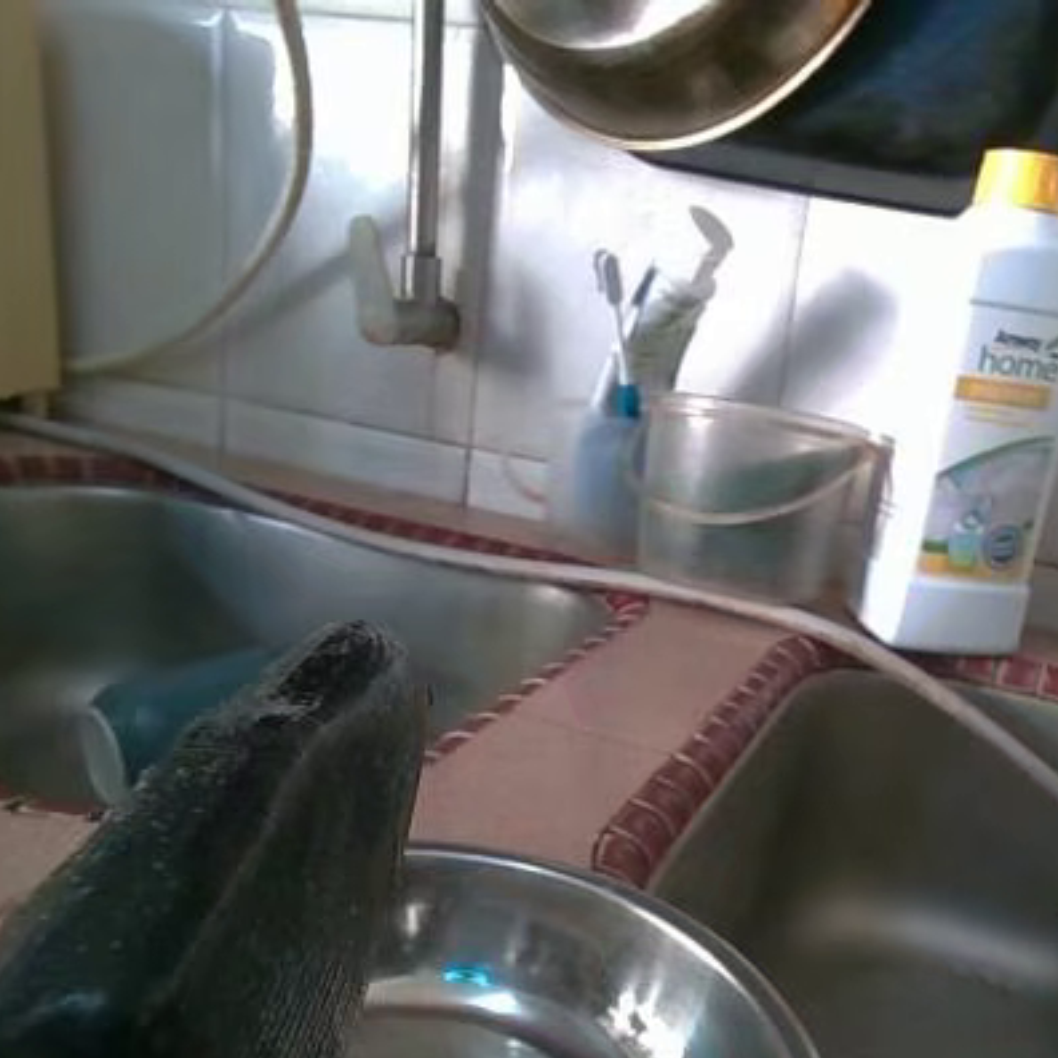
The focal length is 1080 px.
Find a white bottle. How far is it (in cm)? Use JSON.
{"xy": [944, 589], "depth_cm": 49.8}
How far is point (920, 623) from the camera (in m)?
0.502
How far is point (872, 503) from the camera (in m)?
0.510
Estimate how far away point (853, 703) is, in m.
0.510
